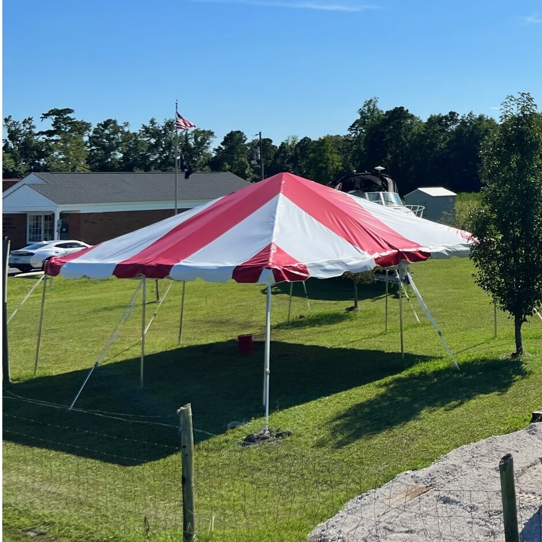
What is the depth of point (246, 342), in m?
14.070
